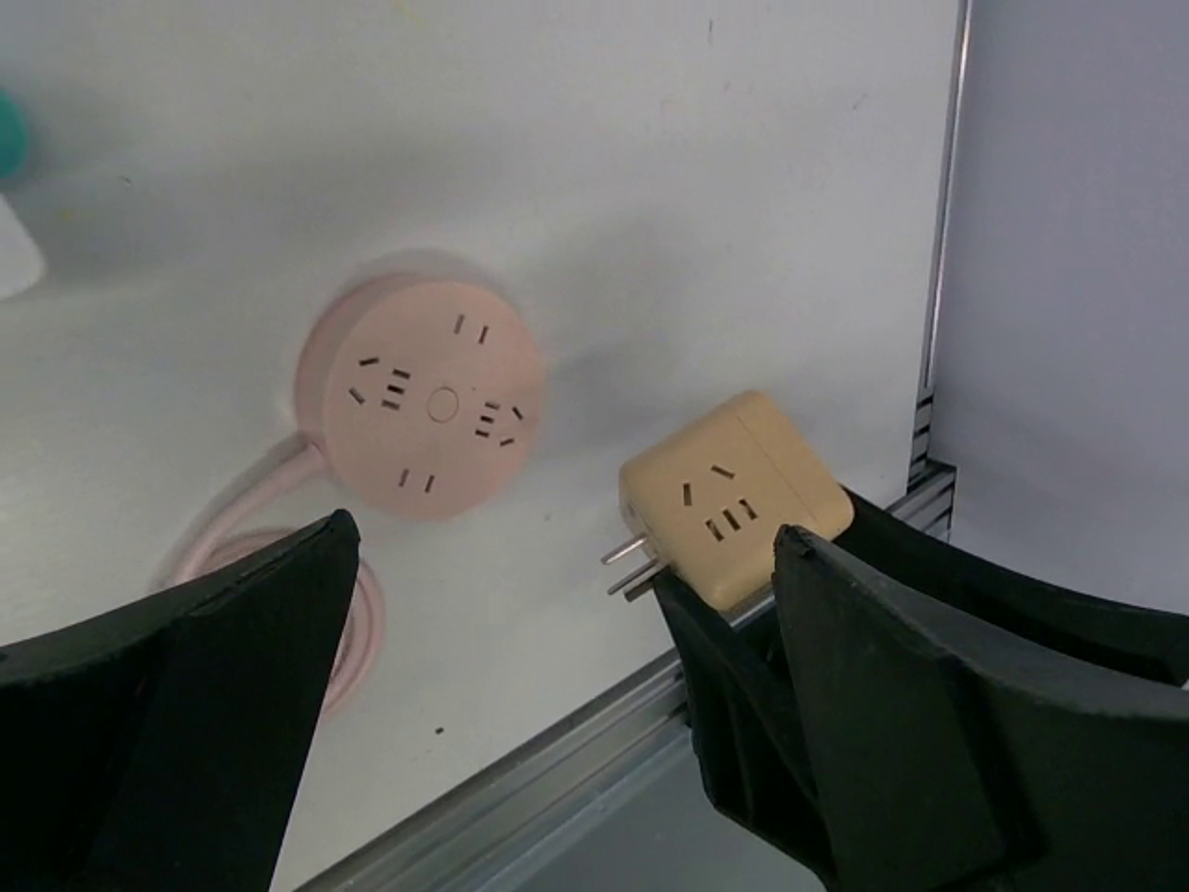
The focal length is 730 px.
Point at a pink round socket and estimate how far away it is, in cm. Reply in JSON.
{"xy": [418, 370], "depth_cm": 28.6}
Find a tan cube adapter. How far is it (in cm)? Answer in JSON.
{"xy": [708, 500], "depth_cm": 22.9}
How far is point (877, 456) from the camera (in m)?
0.62
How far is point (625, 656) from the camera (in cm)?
46.6
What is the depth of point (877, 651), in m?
0.10
